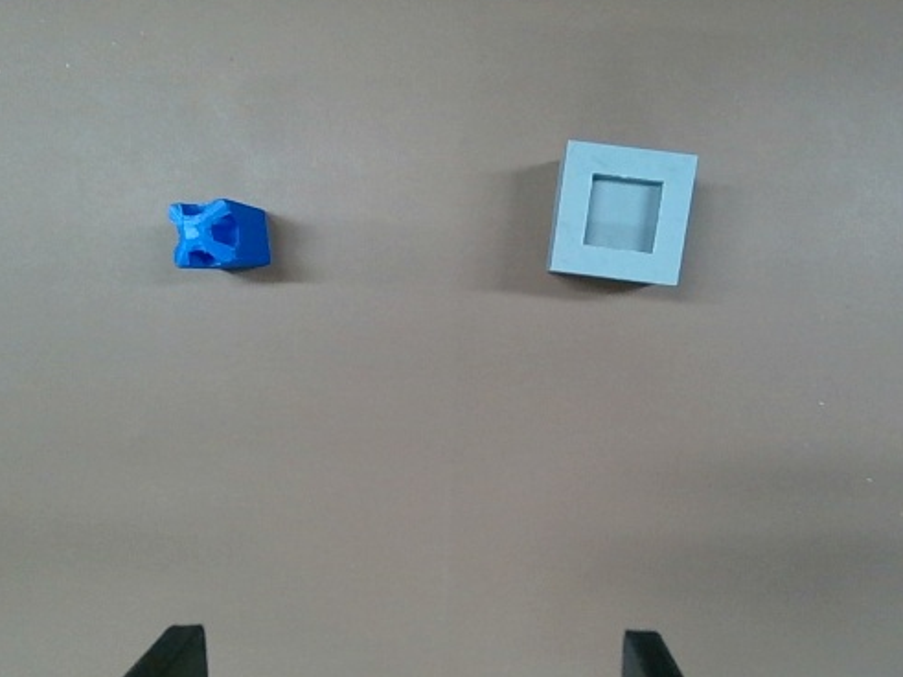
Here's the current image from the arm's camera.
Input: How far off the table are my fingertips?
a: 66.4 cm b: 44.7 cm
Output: b: 44.7 cm
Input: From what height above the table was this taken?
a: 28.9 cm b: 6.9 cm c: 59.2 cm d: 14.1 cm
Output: c: 59.2 cm
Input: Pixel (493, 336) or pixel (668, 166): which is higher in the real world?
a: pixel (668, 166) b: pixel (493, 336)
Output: a: pixel (668, 166)
